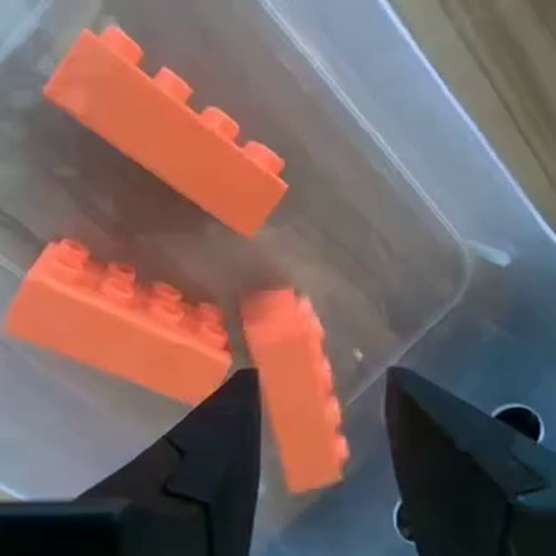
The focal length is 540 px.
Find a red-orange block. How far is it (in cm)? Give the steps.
Pixel: (292, 388)
Edges: (272, 291), (326, 486)
Size in the image = sqrt((326 - 272)**2 + (486 - 291)**2) = 202 px
True size ~ 6.7 cm
Depth = focal length * true size / size in the image = 540 * 6.7 / 202 = 17.9 cm
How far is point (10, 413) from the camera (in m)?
0.196
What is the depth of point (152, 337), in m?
0.159
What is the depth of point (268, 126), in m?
0.179
